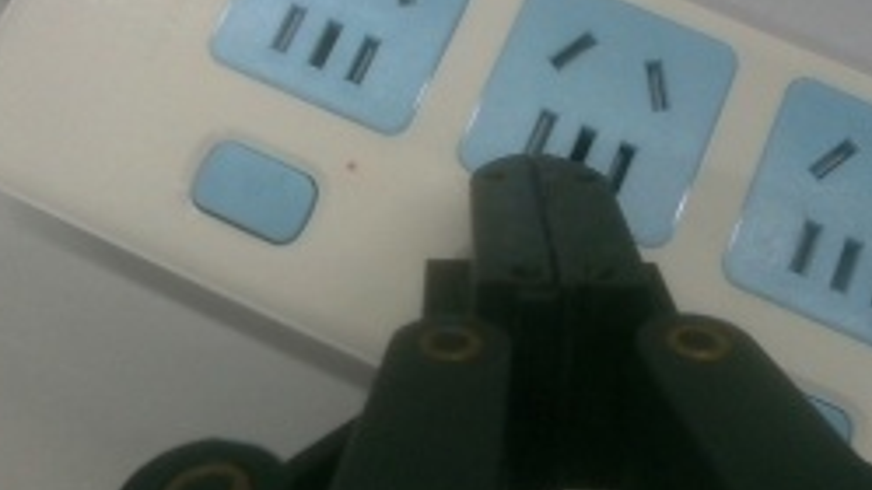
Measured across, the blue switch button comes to 1.1 cm.
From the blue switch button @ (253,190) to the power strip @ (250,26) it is 2.6 cm.
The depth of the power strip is 11.7 cm.
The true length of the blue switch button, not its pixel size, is 1.8 cm.
